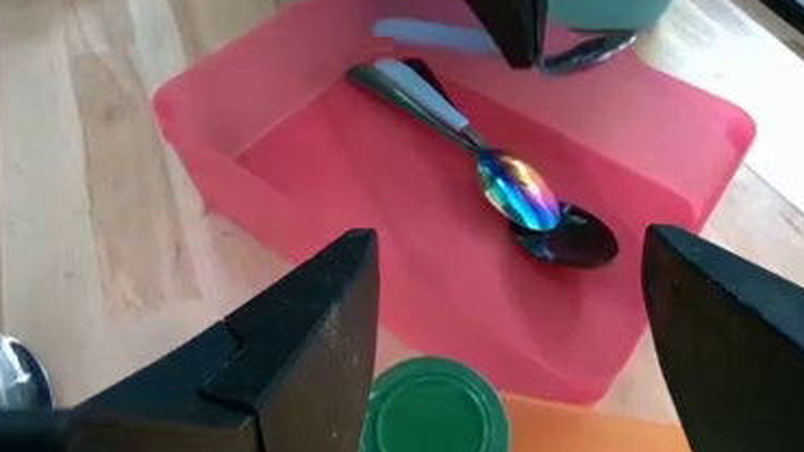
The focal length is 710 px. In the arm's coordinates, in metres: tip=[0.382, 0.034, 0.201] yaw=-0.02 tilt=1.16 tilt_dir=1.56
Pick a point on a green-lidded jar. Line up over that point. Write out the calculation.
Green-lidded jar: at (431, 433)
Going straight down, the gripper lands: below the image
Error right in the image ≈ -0.020 m
Error up in the image ≈ 0.019 m
Image right, in the arm's axes = (cos(yaw), sin(yaw)) = (cos(-0.02), sin(-0.02)) = (1.000, -0.020)
Image up, in the arm's axes = (-sin(yaw), cos(yaw)) = (0.020, 1.000)
Move = error right × image right + error up × image up = -0.020 × (1.000, -0.020) + 0.019 × (0.020, 1.000) = (-0.020, 0.019) m
Target = tip + move = (0.382, 0.034) + (-0.020, 0.019) = (0.362, 0.053) m
Length of the move = √((-0.020)² + 0.019²) = 0.028 m
Lined up before the move (within 0.02 m)? 0.028 ≥ 0.02, so no
